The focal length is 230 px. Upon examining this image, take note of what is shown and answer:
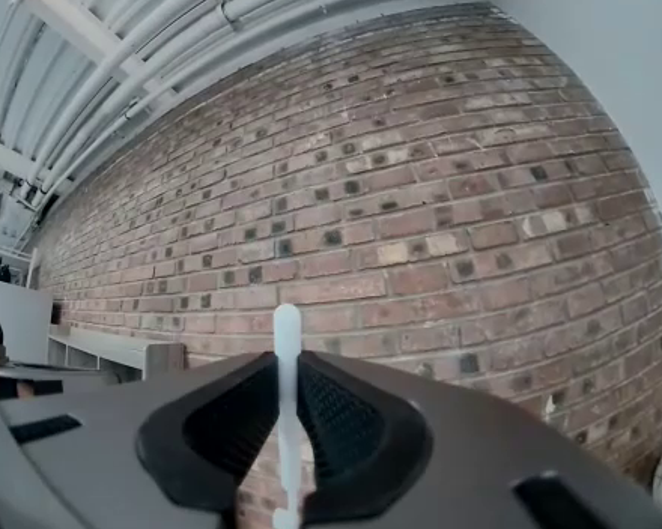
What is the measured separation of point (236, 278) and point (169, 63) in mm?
1117

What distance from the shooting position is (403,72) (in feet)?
1.94

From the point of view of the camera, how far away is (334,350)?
1.527 ft

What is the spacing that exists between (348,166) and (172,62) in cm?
105.7

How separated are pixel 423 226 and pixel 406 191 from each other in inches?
3.55

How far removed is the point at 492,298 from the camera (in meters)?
0.42

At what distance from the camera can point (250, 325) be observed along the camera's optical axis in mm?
522

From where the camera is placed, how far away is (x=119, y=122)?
2.742 ft

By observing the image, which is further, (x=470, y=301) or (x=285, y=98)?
(x=285, y=98)

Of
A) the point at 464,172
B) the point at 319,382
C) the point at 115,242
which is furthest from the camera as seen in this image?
the point at 115,242

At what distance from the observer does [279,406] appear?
0.11 meters

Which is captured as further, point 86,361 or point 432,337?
point 86,361

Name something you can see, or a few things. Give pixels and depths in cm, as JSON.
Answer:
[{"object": "toothbrush", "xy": [285, 325], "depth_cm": 10.8}, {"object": "brick wall", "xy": [432, 223], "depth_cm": 48.0}]

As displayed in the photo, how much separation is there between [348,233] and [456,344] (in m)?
0.32

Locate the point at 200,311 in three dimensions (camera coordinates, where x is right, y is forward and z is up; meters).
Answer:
(-0.356, 0.566, -0.139)

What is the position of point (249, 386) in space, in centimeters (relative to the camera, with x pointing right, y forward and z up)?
(-3.1, 8.2, -5.0)

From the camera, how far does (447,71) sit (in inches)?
21.93

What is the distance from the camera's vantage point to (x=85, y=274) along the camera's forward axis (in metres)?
0.81
